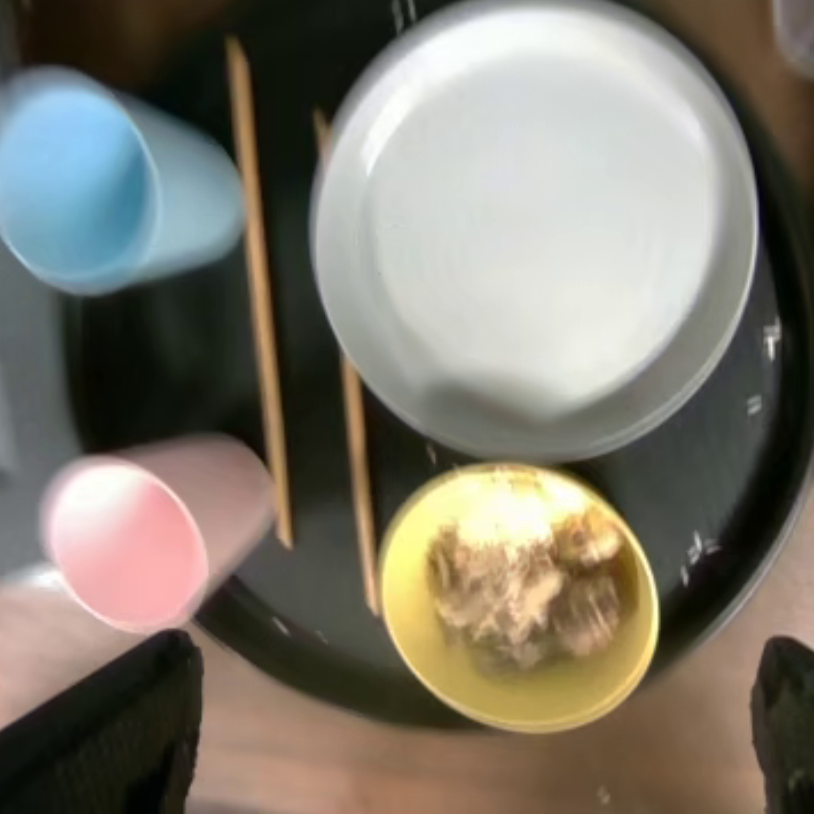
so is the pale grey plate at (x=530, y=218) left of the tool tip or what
no
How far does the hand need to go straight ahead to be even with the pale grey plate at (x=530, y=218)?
25.8cm
